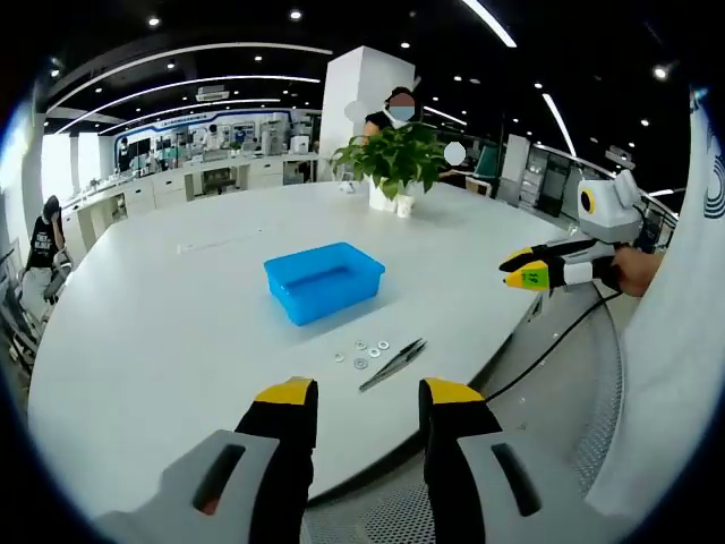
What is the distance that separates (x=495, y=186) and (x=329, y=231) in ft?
5.579

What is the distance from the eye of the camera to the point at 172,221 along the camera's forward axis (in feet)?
2.082

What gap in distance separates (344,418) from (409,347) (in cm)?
13.1

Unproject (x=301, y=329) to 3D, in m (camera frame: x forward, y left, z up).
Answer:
(0.319, 0.090, -0.077)

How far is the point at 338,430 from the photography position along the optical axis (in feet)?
0.659

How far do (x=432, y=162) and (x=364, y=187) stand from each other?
0.588 meters

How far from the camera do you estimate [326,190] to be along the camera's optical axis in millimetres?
1073

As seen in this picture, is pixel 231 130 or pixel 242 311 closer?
pixel 242 311

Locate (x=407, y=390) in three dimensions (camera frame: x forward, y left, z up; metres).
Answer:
(0.251, -0.047, -0.134)

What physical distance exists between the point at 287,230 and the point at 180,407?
51.3 centimetres

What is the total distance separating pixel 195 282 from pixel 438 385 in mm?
451

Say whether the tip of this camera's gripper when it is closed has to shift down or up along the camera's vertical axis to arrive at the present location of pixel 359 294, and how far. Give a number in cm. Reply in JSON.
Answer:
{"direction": "up", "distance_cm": 2.7}

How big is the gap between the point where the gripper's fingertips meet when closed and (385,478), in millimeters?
143

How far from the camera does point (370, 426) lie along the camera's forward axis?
0.207 meters

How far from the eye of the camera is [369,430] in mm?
204

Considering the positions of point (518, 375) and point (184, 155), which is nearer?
point (518, 375)

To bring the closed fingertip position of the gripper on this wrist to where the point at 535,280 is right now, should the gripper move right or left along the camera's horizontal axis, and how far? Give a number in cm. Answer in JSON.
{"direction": "right", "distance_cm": 16.7}

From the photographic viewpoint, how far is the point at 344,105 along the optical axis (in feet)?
9.425

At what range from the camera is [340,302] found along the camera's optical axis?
35.5cm

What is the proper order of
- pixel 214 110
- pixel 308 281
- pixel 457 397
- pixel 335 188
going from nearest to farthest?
pixel 457 397
pixel 308 281
pixel 335 188
pixel 214 110

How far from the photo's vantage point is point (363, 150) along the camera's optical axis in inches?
29.06

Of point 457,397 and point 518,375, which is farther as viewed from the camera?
point 518,375

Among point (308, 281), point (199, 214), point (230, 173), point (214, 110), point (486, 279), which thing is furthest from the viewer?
point (214, 110)

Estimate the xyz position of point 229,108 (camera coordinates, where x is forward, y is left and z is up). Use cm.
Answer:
(389.1, 320.0, 386.9)

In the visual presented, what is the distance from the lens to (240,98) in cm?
389.6

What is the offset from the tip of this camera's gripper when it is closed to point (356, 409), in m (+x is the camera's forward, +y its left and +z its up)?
(0.108, 0.014, -0.084)

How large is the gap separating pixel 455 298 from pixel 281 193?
893 millimetres
